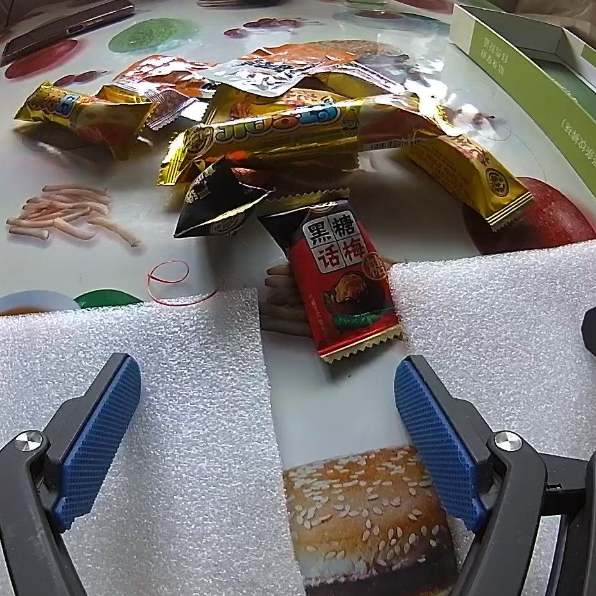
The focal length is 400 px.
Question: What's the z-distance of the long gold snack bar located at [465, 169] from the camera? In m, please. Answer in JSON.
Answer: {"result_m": 0.159}

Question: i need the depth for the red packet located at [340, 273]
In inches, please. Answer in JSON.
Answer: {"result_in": 5.3}

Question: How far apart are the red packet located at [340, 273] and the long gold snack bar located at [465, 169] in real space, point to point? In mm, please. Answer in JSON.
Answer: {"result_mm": 83}

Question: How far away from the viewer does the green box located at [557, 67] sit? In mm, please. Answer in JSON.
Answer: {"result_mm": 275}

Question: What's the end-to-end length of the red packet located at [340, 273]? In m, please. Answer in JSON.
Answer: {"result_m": 0.053}

